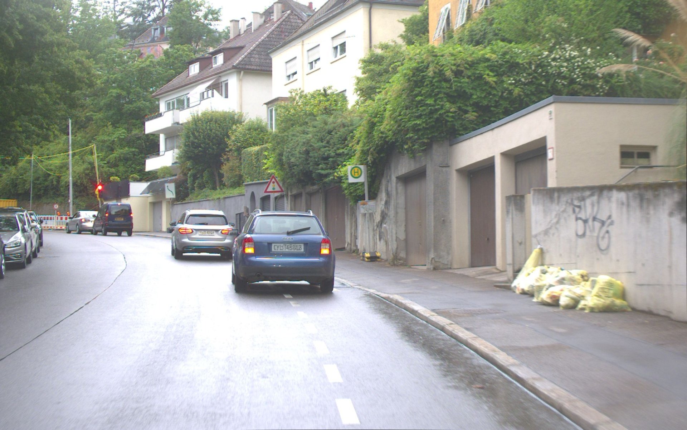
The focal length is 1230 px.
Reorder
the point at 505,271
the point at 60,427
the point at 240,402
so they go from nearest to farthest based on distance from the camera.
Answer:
the point at 60,427
the point at 240,402
the point at 505,271

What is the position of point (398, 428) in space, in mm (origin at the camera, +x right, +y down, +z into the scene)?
(382, 1438, 8164)

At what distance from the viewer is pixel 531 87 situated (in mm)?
27656

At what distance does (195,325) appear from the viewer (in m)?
15.3

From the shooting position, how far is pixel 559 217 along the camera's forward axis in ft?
61.3

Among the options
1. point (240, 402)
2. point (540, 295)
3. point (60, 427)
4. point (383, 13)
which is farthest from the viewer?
point (383, 13)

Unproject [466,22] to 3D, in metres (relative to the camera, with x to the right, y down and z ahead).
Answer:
(4.47, -6.66, 43.64)

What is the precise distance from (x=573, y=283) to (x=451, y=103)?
37.8 ft

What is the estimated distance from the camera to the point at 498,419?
27.9 ft

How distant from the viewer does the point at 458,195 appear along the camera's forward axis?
27.9 metres

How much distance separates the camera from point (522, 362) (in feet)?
36.0

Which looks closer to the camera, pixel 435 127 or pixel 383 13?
pixel 435 127

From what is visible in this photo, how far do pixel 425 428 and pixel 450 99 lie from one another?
64.5ft

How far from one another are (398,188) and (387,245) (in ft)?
7.00

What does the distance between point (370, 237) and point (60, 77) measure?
1042 cm

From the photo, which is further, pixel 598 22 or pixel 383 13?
pixel 383 13

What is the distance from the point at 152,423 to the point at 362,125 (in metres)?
29.5

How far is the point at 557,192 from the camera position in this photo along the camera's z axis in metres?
18.6

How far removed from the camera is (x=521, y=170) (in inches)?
954

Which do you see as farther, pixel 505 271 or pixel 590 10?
pixel 590 10

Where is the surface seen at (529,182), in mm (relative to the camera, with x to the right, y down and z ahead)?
(3690, -540, 24097)

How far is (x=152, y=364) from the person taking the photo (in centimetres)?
1135

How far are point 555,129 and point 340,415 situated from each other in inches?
539
